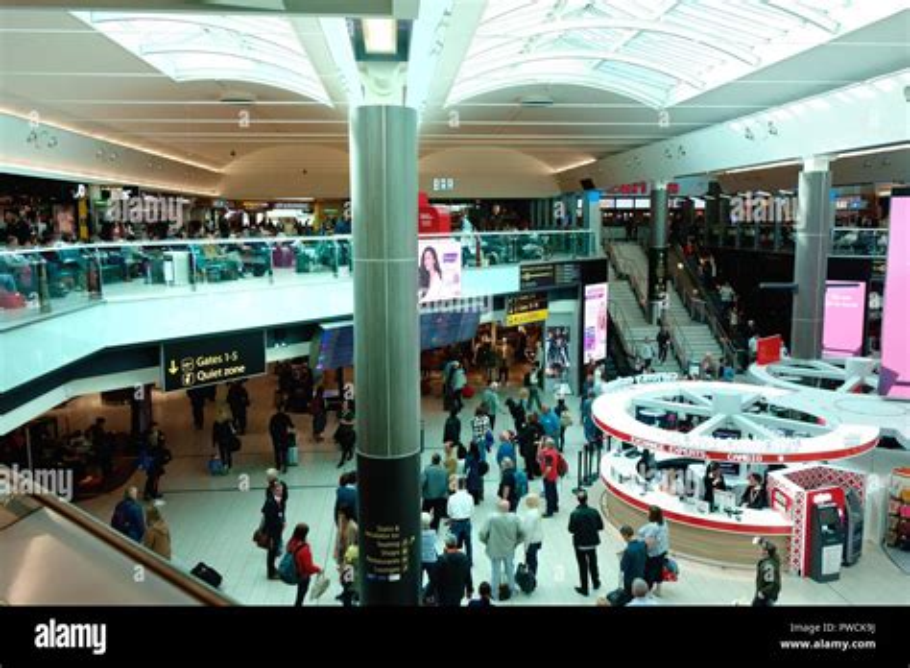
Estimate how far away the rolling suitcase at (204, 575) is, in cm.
704.3
